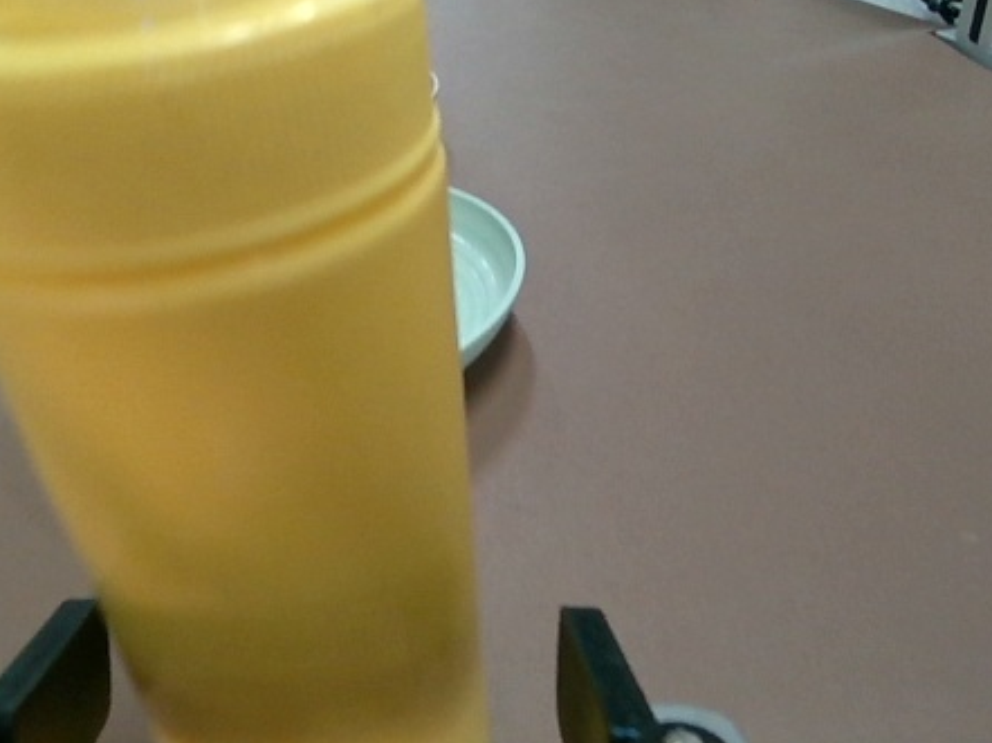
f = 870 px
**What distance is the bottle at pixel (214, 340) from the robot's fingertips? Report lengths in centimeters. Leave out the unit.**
9.4

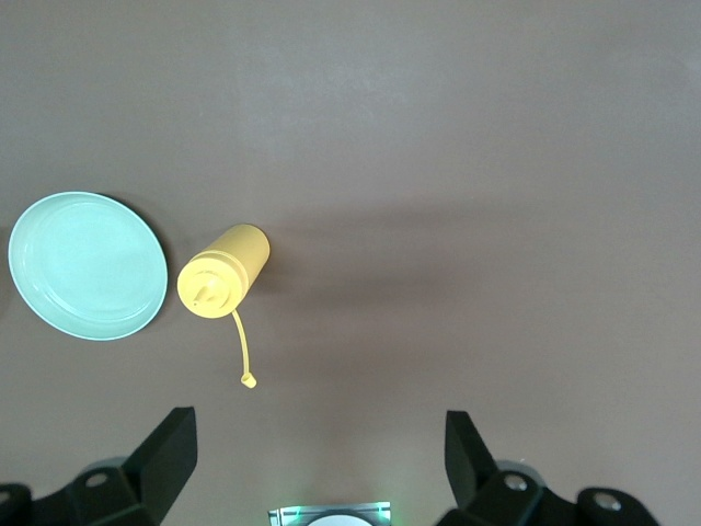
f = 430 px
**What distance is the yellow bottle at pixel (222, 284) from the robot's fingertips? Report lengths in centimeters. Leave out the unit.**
26.1

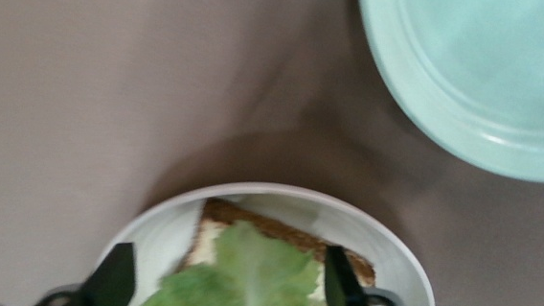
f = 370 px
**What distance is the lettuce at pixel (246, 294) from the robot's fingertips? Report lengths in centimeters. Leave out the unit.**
3.5

